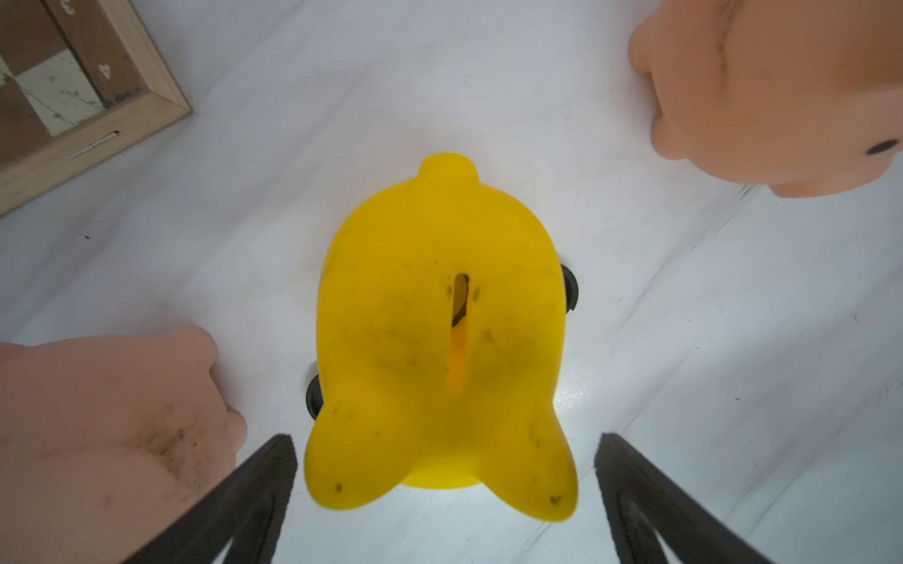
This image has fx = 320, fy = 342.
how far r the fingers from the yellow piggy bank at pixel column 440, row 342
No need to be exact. 3 cm.
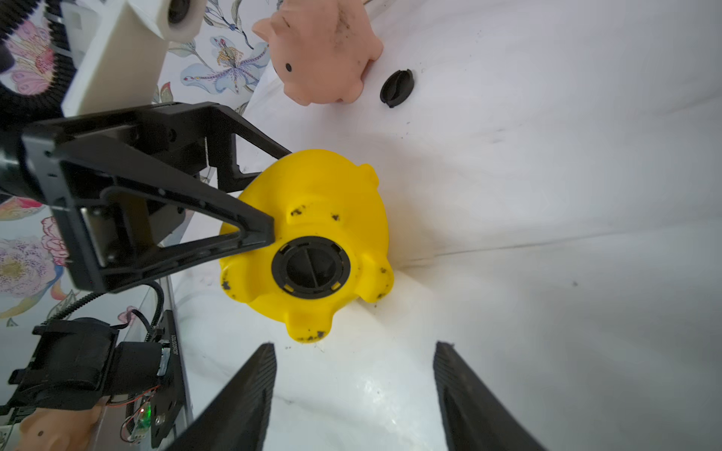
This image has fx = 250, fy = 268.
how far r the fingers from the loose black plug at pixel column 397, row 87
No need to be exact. 22 cm.
